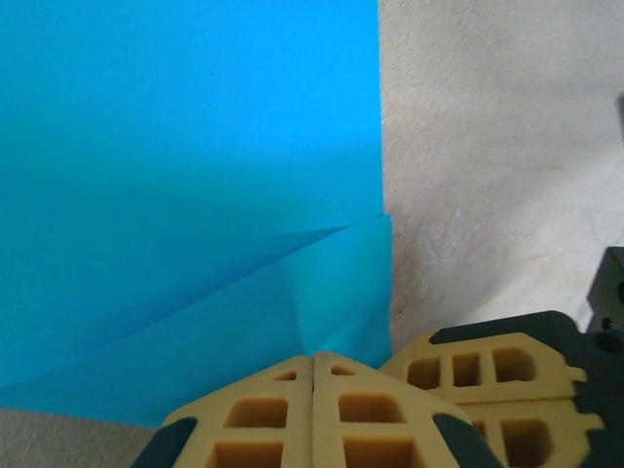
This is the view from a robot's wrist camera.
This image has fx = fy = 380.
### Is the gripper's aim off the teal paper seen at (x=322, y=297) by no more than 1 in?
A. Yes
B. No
A. Yes

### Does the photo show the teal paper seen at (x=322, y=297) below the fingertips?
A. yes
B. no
B. no

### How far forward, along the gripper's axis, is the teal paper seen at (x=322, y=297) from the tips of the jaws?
1.2 cm

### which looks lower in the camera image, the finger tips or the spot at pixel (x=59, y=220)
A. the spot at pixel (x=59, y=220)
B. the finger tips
B. the finger tips

